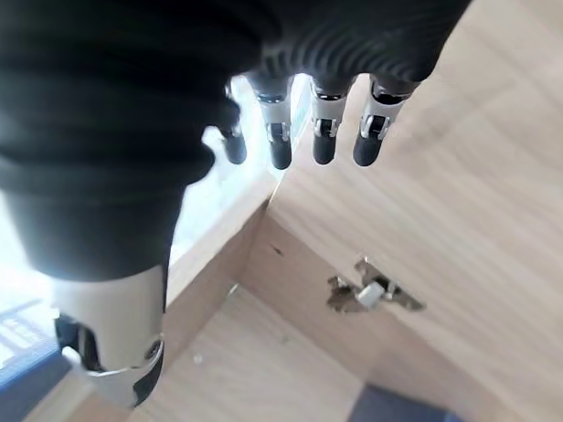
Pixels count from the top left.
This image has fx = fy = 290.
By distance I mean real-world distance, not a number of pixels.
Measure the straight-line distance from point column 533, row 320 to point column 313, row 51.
25.5 centimetres.
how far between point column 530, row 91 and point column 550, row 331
18.0 centimetres.
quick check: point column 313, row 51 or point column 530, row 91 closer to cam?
Point column 313, row 51.
